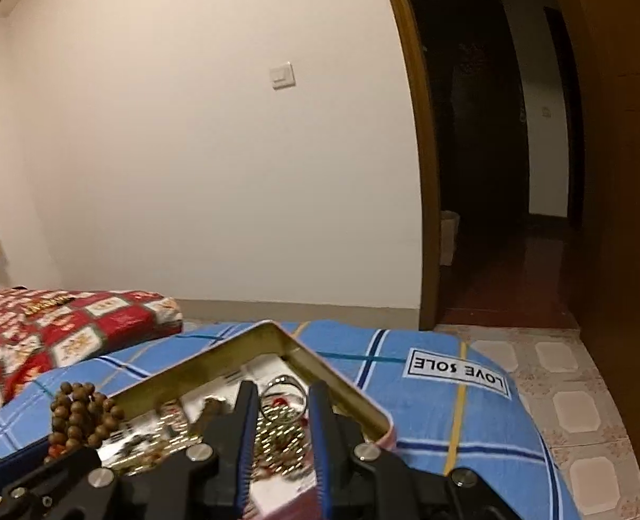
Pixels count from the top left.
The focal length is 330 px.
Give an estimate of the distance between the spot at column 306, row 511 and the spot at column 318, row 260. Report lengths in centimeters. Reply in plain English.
In the real scene, the spot at column 306, row 511 and the spot at column 318, row 260 are separated by 118.8 cm, point to point.

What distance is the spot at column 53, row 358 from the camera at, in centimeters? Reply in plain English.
Measured from the camera, the spot at column 53, row 358 is 32.9 cm away.

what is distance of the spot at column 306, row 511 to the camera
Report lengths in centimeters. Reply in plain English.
The distance between the lens and the spot at column 306, row 511 is 11.9 cm.

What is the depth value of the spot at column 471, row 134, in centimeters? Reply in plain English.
In this image, the depth of the spot at column 471, row 134 is roughly 224.0 cm.

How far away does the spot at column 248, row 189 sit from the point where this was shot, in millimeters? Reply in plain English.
The spot at column 248, row 189 appears at a camera distance of 1243 mm.

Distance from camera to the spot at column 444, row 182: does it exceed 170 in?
No.

